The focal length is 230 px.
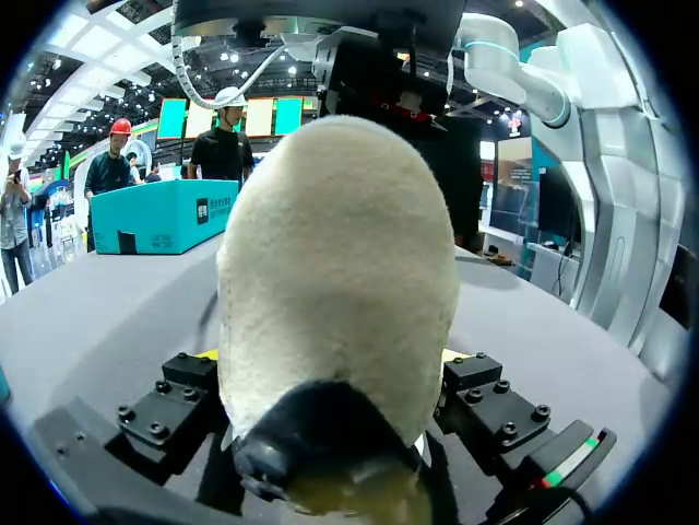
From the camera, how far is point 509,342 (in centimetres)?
15.7

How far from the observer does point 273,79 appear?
13.180ft

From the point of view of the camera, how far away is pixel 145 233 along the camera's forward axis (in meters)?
0.326

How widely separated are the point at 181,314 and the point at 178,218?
0.251m

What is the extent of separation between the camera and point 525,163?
9.457ft

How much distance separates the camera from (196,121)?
3912 millimetres

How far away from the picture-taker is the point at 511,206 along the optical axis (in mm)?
3412

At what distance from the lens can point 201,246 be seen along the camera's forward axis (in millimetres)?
412

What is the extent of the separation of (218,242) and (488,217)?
4971mm

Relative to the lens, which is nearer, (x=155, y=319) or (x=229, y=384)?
(x=229, y=384)

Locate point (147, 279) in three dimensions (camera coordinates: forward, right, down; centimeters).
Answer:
(23.9, -27.3, 2.5)

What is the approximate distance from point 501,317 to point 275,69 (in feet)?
20.307

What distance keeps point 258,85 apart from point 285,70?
0.752 m

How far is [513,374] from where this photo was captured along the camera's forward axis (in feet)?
0.390

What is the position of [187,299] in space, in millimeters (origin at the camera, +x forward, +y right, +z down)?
(208, -168, 40)

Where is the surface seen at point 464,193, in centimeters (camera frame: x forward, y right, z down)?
(226.9, 138.1, -77.6)

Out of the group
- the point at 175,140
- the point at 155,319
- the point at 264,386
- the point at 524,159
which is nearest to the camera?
the point at 264,386

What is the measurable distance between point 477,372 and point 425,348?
32mm

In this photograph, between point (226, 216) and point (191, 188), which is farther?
point (226, 216)

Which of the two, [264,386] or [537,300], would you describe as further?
[537,300]

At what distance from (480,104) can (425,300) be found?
6.079 metres

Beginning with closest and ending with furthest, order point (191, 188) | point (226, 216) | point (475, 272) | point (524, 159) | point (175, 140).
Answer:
point (475, 272)
point (191, 188)
point (226, 216)
point (524, 159)
point (175, 140)

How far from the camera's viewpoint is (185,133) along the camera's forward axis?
12.844 ft
